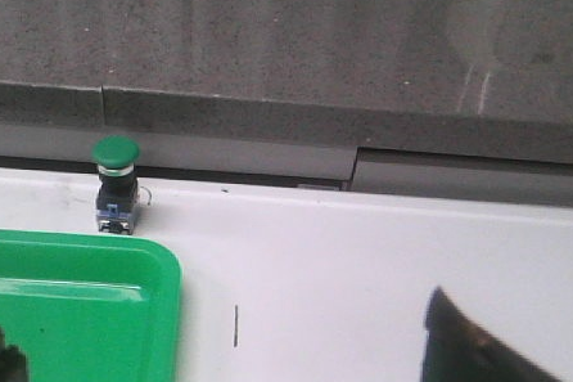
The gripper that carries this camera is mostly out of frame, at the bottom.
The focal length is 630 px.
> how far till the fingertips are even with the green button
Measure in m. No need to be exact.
About 0.38 metres.
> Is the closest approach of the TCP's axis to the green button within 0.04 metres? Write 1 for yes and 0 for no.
0
